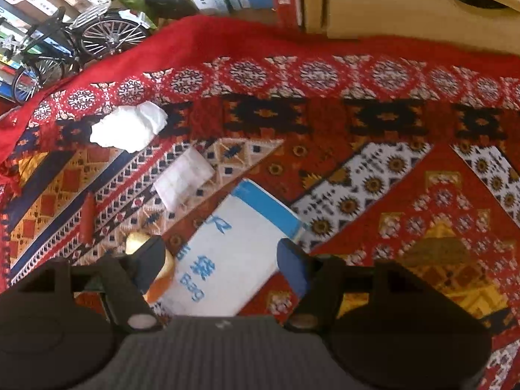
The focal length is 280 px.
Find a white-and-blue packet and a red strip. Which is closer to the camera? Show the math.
White-and-blue packet: pixel (238, 247), depth: about 18.5 cm
Red strip: pixel (87, 217), depth: about 21.9 cm
Depths: 18.5 < 21.9
Answer: white-and-blue packet
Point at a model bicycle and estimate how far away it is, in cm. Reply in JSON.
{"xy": [78, 43], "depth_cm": 20.3}
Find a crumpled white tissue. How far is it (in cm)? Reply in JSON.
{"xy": [129, 126], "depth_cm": 19.6}
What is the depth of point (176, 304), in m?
0.192
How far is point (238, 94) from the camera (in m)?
0.195
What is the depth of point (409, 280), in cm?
6.5
